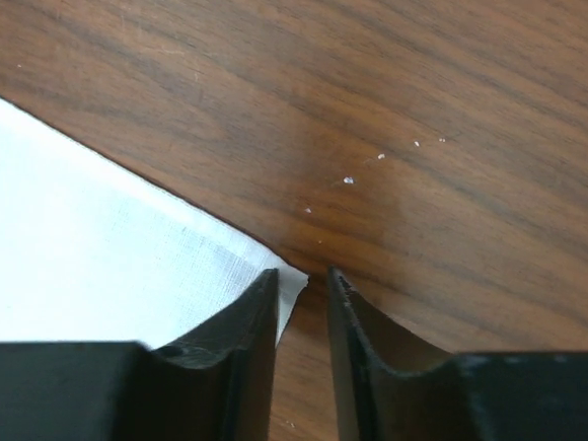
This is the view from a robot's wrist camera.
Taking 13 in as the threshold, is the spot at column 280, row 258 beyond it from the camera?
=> no
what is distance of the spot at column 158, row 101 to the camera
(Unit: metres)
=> 0.15 m
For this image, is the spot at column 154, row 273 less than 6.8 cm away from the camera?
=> no
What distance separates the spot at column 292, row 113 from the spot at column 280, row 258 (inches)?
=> 2 in
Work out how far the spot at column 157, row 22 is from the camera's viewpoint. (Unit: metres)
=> 0.14 m
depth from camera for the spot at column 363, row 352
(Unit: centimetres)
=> 7 cm
